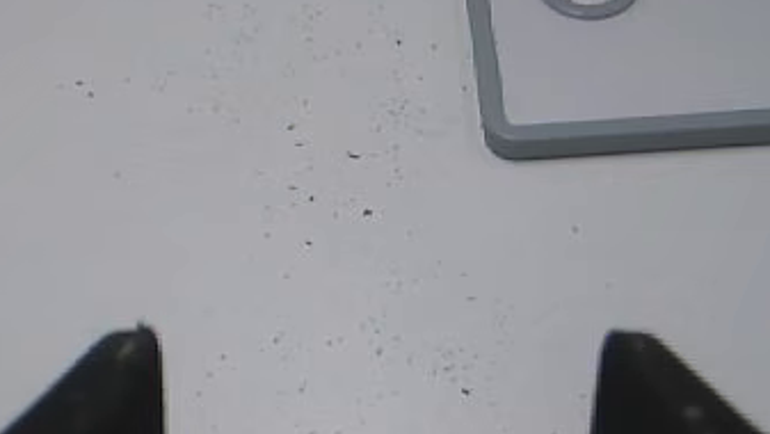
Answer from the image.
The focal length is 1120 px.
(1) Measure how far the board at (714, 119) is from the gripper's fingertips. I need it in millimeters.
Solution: 296 millimeters
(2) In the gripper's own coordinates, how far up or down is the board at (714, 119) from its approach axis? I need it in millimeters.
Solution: down: 69 millimeters
